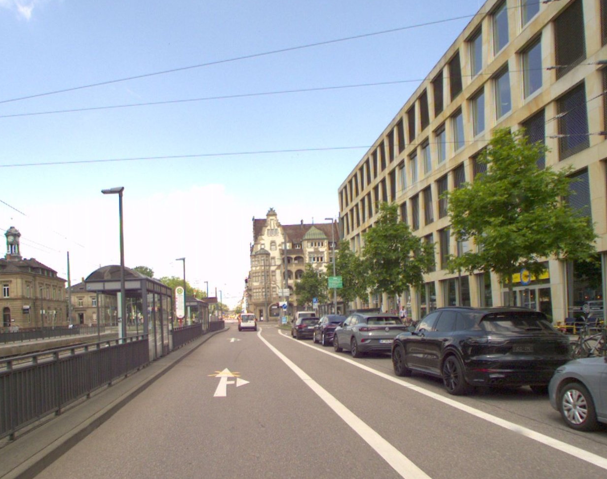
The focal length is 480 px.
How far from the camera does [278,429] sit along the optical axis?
609cm

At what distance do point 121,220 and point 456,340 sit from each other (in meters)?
8.14

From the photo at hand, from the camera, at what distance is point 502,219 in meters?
16.6

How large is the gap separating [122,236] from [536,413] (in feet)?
30.9

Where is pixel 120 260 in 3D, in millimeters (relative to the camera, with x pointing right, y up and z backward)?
(-4592, -509, -11456)

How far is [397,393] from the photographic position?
906 centimetres

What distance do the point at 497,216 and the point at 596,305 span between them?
9.62 meters

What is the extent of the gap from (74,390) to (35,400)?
1.52m

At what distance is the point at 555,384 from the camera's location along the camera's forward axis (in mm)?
6888

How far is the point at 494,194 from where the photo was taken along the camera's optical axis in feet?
52.9

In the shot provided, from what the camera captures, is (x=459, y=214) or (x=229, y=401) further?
(x=459, y=214)

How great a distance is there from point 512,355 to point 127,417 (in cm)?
653

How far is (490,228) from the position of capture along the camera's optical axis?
14.7 m

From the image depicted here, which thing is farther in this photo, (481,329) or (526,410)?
(481,329)

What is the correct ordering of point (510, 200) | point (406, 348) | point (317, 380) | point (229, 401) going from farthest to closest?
point (510, 200), point (406, 348), point (317, 380), point (229, 401)

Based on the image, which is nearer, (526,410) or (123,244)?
(526,410)

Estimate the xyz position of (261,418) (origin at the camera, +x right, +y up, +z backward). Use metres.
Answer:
(-0.64, -2.62, -6.81)

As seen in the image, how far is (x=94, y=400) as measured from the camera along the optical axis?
7390mm

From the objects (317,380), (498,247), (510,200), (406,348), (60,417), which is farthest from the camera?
(510,200)

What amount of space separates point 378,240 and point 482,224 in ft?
39.0

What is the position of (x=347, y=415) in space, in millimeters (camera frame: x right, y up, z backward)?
(631, -2602, -7033)

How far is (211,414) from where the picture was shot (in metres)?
6.99

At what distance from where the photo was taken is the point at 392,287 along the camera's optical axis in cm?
2859
